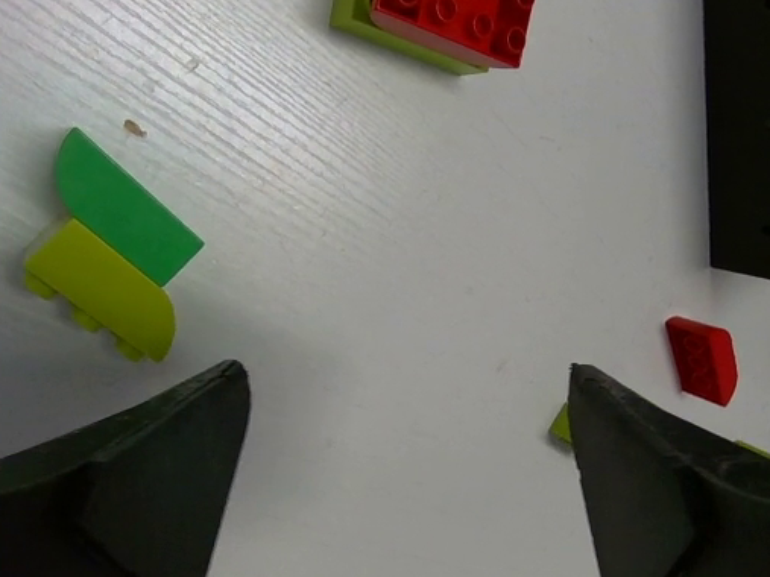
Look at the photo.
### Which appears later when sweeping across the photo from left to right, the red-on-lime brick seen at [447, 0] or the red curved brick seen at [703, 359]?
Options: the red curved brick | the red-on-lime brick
the red curved brick

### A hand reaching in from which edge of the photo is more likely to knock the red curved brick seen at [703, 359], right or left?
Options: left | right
right

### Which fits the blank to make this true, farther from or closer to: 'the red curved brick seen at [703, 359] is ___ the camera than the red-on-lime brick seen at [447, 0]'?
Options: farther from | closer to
farther from

